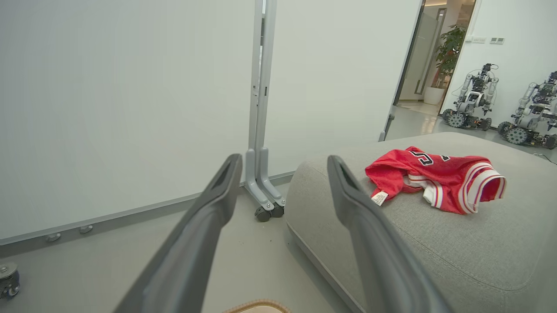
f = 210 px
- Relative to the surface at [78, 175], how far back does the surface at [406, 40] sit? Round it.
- My estimate is 63 centimeters.
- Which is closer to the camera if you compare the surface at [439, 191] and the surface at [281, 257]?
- the surface at [439, 191]
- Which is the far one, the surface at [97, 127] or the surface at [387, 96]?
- The surface at [387, 96] is deeper.
